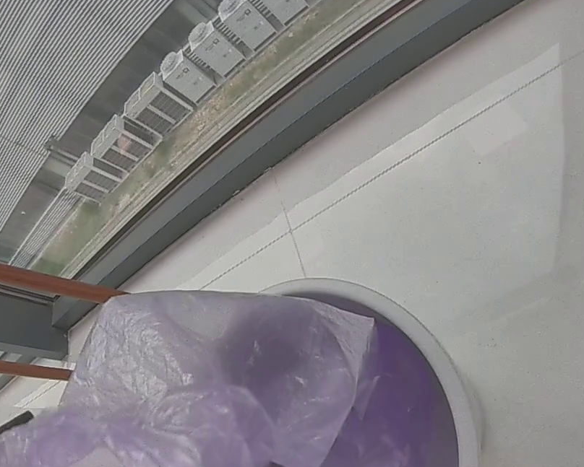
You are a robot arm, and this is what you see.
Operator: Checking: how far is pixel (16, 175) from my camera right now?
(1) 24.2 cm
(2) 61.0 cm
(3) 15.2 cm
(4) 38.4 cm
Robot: (2)
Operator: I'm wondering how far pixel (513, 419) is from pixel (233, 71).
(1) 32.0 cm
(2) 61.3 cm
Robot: (2)
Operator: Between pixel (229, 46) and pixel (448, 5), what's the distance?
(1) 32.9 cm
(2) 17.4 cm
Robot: (1)
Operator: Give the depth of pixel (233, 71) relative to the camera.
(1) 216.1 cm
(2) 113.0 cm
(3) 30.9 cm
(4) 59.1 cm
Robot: (4)
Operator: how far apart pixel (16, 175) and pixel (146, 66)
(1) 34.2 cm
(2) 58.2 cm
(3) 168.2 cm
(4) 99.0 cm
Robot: (1)
